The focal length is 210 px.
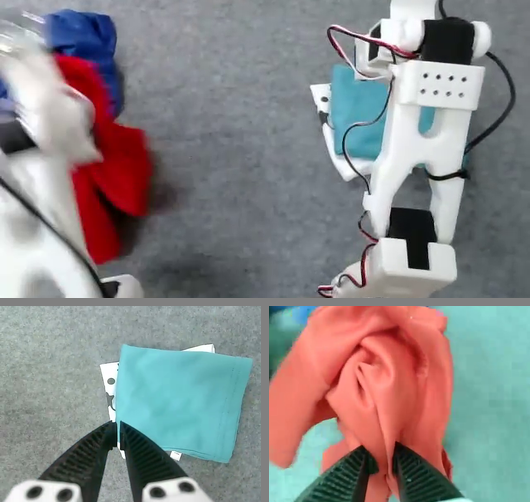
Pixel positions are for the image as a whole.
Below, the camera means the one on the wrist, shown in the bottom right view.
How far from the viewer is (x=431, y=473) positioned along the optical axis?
0.319 ft

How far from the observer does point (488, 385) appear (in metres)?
0.285

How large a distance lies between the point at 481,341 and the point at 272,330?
0.265m

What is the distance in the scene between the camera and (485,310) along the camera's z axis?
11.31 inches

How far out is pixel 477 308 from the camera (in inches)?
11.30

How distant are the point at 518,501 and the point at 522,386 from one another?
0.149m

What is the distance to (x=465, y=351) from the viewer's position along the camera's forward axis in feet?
0.936

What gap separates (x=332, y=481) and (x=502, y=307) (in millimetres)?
303

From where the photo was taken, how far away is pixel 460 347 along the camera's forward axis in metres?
0.285

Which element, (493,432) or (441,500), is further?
(493,432)

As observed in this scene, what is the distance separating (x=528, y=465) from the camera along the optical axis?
28.5 centimetres

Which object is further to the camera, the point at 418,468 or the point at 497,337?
the point at 497,337

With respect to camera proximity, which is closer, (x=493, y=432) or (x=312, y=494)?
(x=312, y=494)

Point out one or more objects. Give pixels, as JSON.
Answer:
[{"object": "crumpled red shirt", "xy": [383, 374]}]

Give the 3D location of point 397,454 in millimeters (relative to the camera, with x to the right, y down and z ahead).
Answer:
(-1, 27, 117)

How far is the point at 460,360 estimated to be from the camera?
28.5 cm

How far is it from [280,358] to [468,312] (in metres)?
0.249

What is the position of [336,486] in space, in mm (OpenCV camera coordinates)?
(-26, 34, 87)
